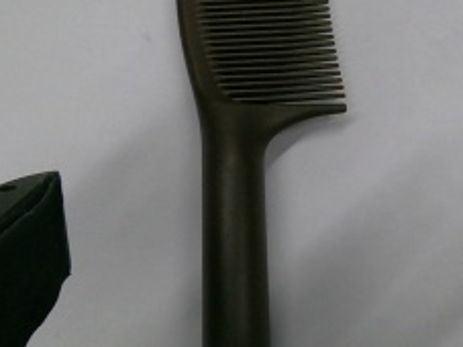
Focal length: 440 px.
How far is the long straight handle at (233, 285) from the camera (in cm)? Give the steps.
True size: about 1.7 cm
Opposite edges: (204, 285), (266, 285)
Size in pixels = 266 - 204 = 62 px
Distance from the camera = focal length * true size / size in pixels = 440 * 1.7 / 62 = 12.1 cm
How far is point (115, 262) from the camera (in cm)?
14.1
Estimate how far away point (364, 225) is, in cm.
13.4
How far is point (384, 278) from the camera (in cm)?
13.0
